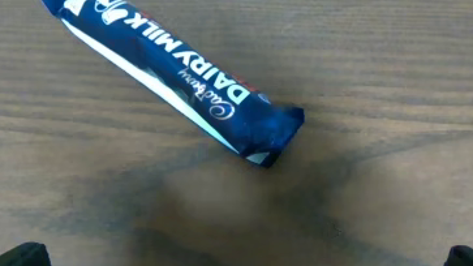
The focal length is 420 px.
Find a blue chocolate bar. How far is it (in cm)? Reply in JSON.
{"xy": [256, 125], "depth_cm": 19.1}
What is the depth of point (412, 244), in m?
0.191
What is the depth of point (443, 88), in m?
0.223
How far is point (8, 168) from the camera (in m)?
0.204
